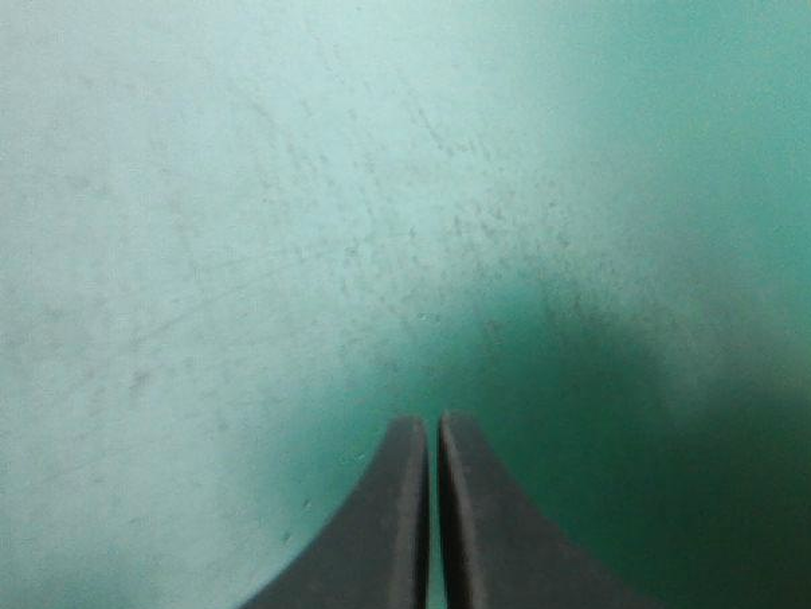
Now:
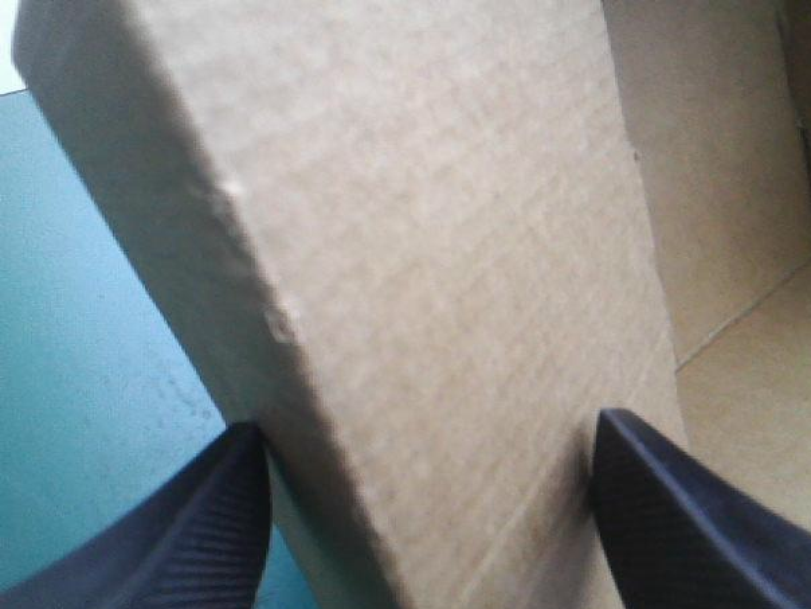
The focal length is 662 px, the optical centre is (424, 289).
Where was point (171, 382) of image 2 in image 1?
[424, 124]
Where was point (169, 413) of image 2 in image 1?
[424, 150]
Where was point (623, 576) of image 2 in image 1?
on the gripper
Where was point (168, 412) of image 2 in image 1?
[423, 148]
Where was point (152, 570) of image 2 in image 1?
on the gripper
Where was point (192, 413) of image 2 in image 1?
[443, 157]
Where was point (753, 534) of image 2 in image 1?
on the gripper
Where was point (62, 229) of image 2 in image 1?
out of view
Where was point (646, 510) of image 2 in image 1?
on the gripper
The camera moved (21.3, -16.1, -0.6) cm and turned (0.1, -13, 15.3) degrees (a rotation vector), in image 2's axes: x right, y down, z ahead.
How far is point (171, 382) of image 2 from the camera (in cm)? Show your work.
Match in image 1: (424, 124)
Lens distortion: small
Corrected for the turn = (424, 124) rotated by (-0.1, 13, -15.3) degrees = (530, 108)
Disparity in x = 530 − 171 = 359 px
Pixels from centre = 530 − 424 = 106 px
Depth = (focal length × move right − pixels from centre × move ahead) ÷ disparity = (662 × 21.3 − 106 × (-0.6)) ÷ 359 = (14100.6 − (-63.6)) ÷ 359 = 14164.2 ÷ 359 = 39.5 cm
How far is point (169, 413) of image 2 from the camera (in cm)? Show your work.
Match in image 1: (424, 150)
Lens distortion: small
Corrected for the turn = (424, 150) rotated by (-0.1, 13, -15.3) degrees = (537, 133)
Disparity in x = 537 − 169 = 368 px
Pixels from centre = 537 − 424 = 113 px
Depth = (focal length × move right − pixels from centre × move ahead) ÷ disparity = (662 × 21.3 − 113 × (-0.6)) ÷ 368 = (14100.6 − (-67.8)) ÷ 368 = 14168.4 ÷ 368 = 38.5 cm
